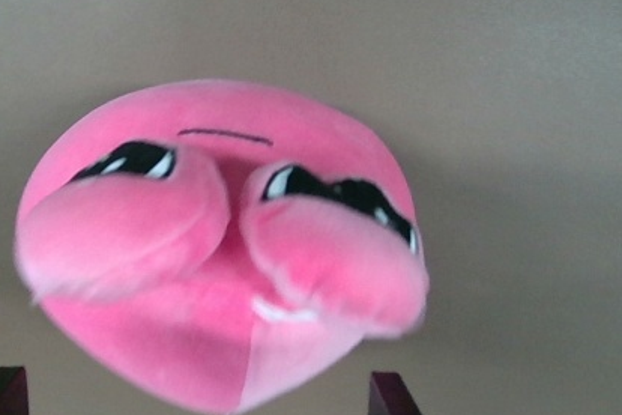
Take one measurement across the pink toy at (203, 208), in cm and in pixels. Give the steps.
Real size ≈ 13.5 cm
Endpoints: (145, 91), (292, 387)
Size in the image = √((292 - 145)² + (387 - 91)²) = 330 px
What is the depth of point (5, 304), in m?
0.351
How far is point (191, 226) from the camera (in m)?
0.154
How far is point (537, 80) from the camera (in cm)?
32.7
